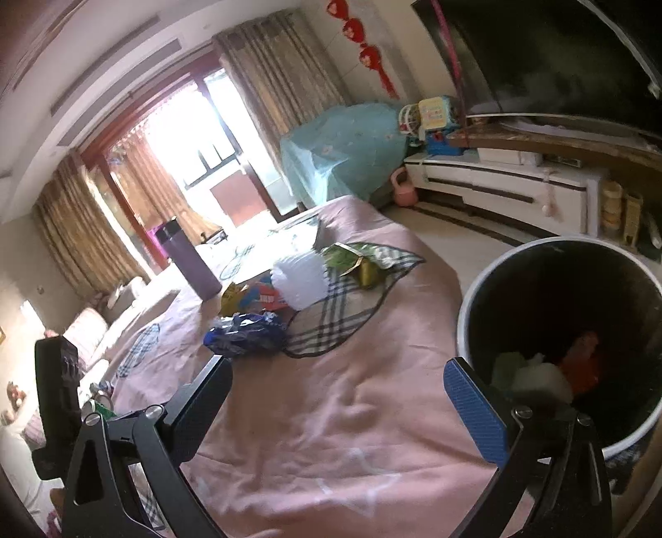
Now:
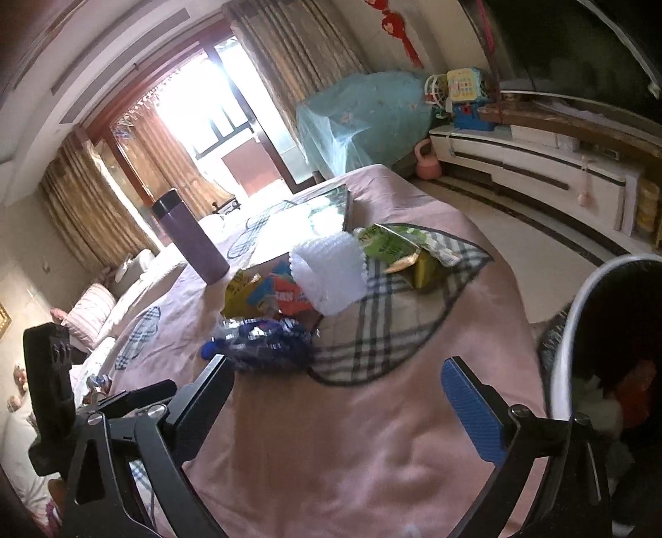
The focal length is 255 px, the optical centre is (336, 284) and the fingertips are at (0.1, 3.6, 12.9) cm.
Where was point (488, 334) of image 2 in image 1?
[411, 310]
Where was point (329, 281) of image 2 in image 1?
[300, 285]
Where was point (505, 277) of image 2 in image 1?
[435, 273]
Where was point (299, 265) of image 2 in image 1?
[278, 276]
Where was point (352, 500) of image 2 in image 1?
[313, 433]
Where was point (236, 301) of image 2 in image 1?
[230, 305]
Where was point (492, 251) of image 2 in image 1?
[430, 257]
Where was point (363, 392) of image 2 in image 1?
[323, 358]
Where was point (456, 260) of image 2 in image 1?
[392, 264]
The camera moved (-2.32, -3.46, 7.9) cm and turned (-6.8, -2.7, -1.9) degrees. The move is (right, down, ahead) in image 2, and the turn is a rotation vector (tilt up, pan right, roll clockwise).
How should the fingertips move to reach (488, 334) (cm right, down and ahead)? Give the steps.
In image 1: (411, 310)
Lens distortion: too large to triangulate
Depth ≈ 15.0 cm
Right of the camera ≈ 10.4 cm
Down from the camera ≈ 3.4 cm
From the fingertips = (right, down, depth) - fingertips = (10.4, 3.4, 15.0) - (0.1, 3.6, 12.9) = (10.3, -0.2, 2.1) cm
Between the fingers? no
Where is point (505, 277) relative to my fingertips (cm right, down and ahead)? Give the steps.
In image 1: (435, 273)
Lens distortion: too large to triangulate
Depth ≈ 18.9 cm
Right of the camera ≈ 14.9 cm
Down from the camera ≈ -0.6 cm
From the fingertips = (right, down, depth) - fingertips = (14.9, -0.6, 18.9) - (0.1, 3.6, 12.9) = (14.8, -4.2, 6.0) cm
Between the fingers? no
